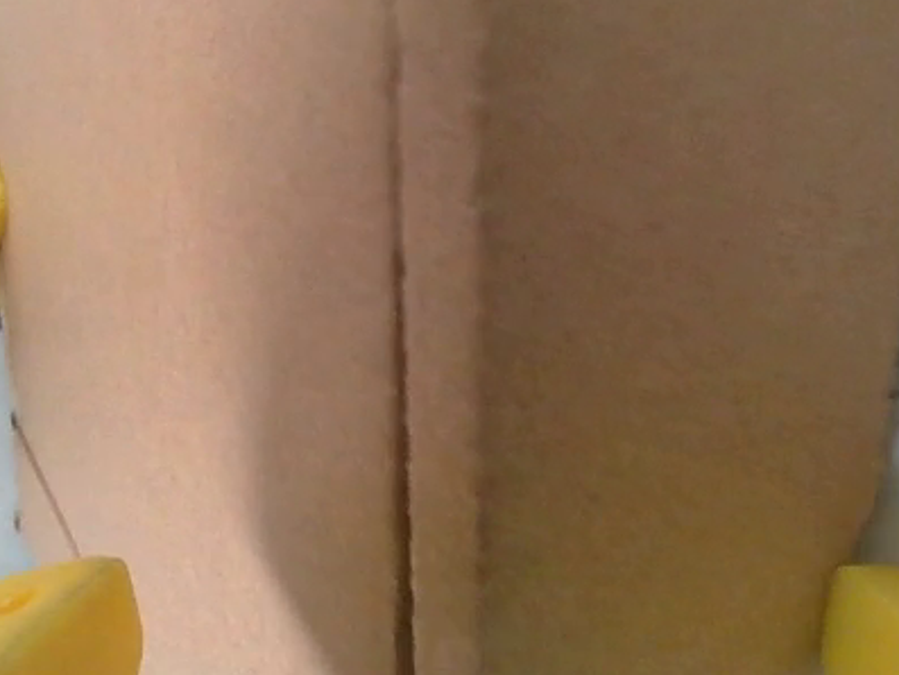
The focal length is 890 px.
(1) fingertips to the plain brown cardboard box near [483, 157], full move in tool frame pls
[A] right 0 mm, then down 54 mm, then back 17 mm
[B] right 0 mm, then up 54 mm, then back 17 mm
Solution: [B]
